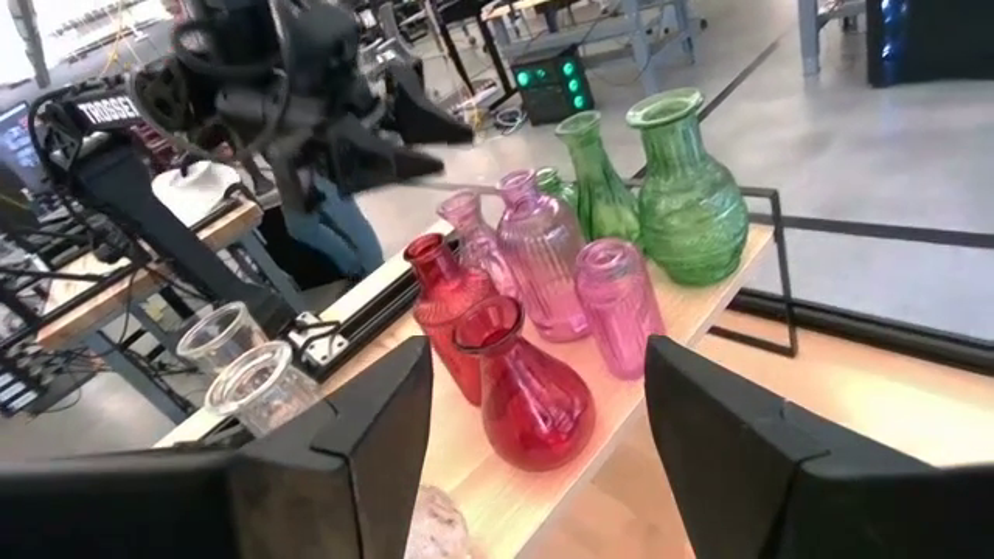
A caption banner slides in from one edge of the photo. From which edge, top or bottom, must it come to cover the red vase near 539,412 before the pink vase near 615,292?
Bottom
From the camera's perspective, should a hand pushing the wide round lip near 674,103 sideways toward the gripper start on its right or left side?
Right
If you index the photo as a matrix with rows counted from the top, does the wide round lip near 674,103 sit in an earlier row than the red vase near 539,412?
Yes
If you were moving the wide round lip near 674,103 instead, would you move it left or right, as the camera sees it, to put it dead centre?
Left
